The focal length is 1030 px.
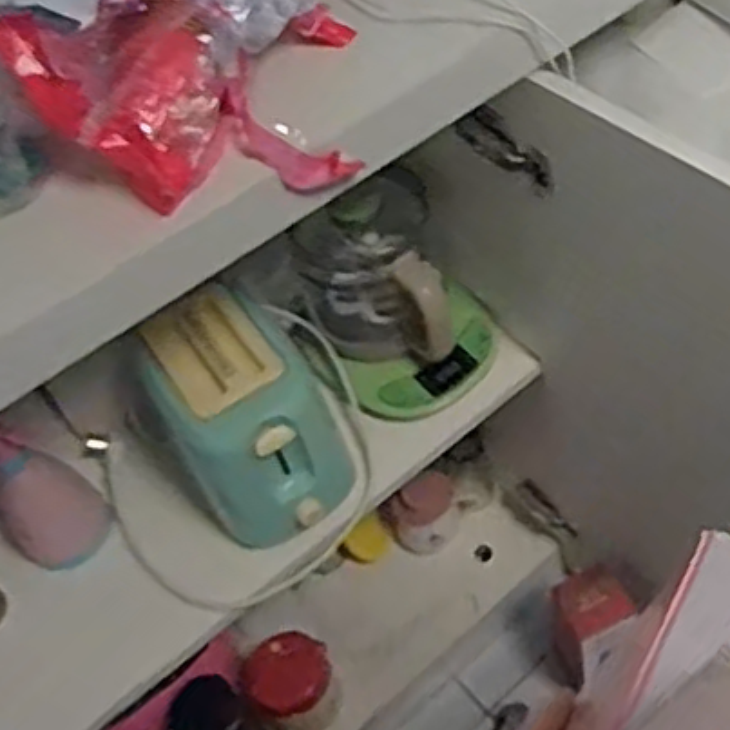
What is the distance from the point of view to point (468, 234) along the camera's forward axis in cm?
112.9

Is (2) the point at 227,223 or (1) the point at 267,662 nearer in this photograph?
(2) the point at 227,223

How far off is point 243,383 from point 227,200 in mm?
337

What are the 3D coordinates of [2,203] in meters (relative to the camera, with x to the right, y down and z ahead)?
(-0.231, -0.108, 0.721)

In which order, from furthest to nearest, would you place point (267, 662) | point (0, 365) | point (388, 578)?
1. point (388, 578)
2. point (267, 662)
3. point (0, 365)

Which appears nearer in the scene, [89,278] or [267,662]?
[89,278]

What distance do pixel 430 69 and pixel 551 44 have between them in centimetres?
12.1

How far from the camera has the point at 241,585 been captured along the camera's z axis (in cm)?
111.5

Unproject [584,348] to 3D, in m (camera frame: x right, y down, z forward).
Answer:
(0.266, -0.020, 1.227)

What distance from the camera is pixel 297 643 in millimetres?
1421

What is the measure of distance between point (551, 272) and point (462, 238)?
0.380 ft

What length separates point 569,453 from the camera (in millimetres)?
1296

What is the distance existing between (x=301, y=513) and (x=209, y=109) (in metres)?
0.493

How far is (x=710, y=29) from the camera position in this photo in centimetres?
104.1

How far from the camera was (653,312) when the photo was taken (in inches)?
46.49

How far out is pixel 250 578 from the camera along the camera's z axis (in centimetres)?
111.7

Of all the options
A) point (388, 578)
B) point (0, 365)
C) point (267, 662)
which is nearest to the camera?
point (0, 365)

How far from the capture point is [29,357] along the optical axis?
680 mm

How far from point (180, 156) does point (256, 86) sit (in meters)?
0.094

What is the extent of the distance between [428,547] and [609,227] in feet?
2.090

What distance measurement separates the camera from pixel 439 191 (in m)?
1.076

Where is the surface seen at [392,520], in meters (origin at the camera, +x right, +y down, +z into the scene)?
(0.048, 0.228, 1.586)
